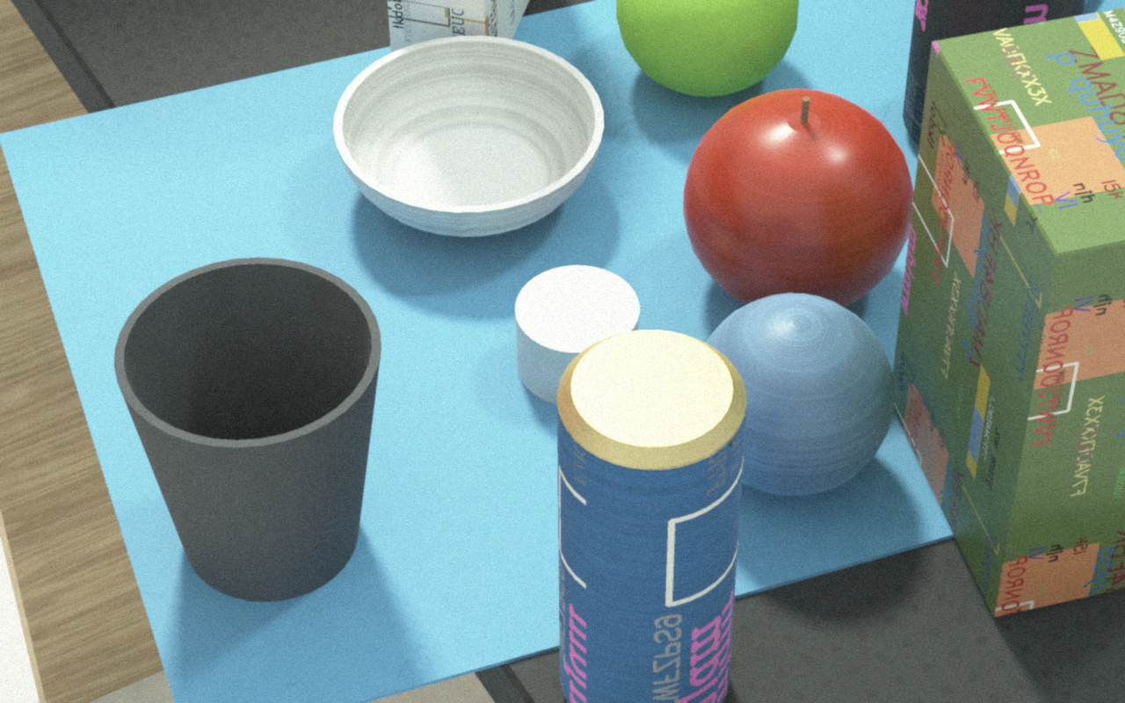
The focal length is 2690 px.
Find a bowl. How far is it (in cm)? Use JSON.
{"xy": [468, 134], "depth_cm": 102.2}
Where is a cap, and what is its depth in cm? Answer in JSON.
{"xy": [568, 321], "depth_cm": 91.8}
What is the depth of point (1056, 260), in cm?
74.8
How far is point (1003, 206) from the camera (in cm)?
78.0
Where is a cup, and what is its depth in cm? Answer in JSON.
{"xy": [254, 384], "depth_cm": 88.0}
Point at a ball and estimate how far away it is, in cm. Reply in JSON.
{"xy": [807, 391], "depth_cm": 85.1}
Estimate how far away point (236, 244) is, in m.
0.985
